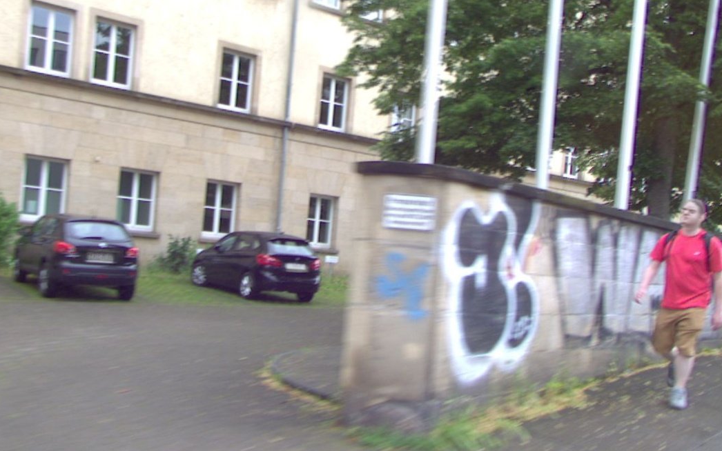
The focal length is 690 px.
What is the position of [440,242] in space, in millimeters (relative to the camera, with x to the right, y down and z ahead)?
(553, 119, 5000)

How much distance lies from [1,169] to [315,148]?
9.66m

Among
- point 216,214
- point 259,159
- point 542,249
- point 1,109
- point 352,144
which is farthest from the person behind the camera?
point 216,214

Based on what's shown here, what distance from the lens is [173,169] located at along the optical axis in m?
19.4

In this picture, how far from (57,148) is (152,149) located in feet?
8.70

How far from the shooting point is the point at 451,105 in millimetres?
12459

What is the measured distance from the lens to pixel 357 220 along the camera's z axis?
16.6 feet

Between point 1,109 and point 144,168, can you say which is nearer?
point 1,109

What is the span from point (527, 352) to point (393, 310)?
4.85 feet

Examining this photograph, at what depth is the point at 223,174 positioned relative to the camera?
802 inches

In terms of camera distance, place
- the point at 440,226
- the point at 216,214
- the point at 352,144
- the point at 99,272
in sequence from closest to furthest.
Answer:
the point at 440,226 → the point at 99,272 → the point at 352,144 → the point at 216,214

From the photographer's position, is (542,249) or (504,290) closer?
(504,290)

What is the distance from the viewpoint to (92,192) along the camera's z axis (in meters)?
18.0

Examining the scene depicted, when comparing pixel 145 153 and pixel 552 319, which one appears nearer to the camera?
pixel 552 319

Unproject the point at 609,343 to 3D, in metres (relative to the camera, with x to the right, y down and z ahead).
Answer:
(2.39, 1.12, 7.01)

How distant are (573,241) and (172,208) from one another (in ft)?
49.1

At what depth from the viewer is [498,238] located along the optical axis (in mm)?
5479

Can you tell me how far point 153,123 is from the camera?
19002mm

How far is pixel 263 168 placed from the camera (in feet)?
69.5

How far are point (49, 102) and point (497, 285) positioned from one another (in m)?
15.4

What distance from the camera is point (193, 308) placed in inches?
490

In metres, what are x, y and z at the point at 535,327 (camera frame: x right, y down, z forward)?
(1.43, 0.82, 5.90)

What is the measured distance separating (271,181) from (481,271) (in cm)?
1656
